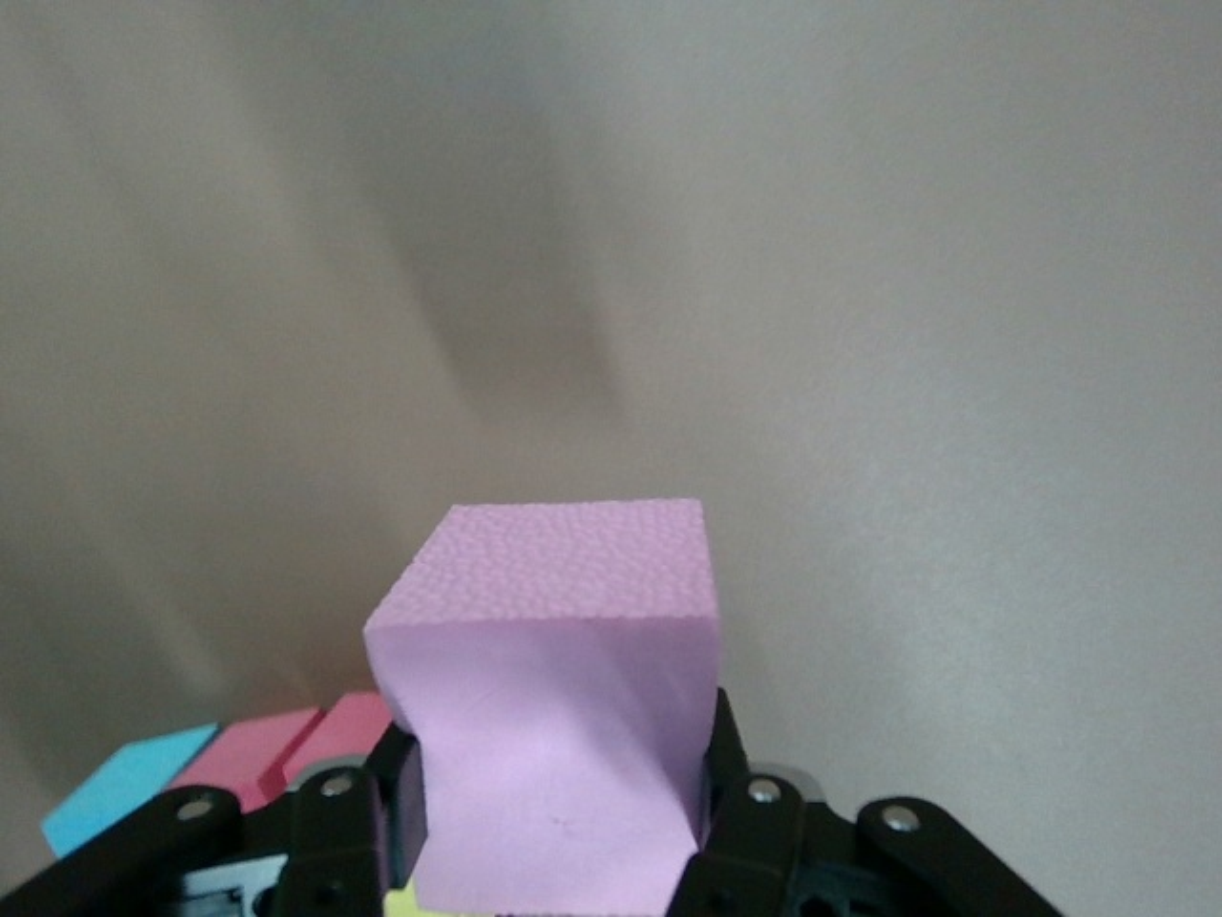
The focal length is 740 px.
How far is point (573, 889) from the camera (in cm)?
13.7
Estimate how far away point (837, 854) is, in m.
0.107
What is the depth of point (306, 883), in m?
0.086
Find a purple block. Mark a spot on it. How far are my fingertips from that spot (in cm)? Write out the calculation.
Where the fingertips would meet: at (570, 746), depth ≈ 16.4 cm
Purple block: at (545, 644), depth ≈ 12.2 cm
Forward = object depth − fingertip depth = 12.2 − 16.4 = -4.2 cm
Right of the fingertips ≈ -0.2 cm
Down from the fingertips ≈ -3.3 cm
Distance = √(forward² + right² + down²) = √((-4.2)² + (-0.2)² + (-3.3)²) = 5.3 cm
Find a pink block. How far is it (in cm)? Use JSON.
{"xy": [243, 759], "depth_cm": 36.4}
